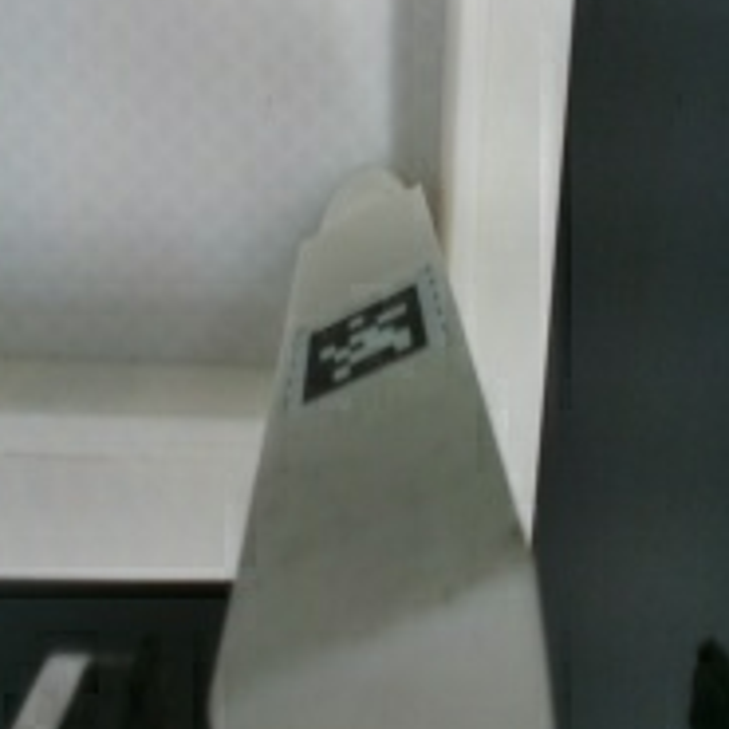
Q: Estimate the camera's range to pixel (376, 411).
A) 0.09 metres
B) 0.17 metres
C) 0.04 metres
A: A
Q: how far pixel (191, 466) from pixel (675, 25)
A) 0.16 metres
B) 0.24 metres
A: A
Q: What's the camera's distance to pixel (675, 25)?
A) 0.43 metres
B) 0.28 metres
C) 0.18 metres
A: C
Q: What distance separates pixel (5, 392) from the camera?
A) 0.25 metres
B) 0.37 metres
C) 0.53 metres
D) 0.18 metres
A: D
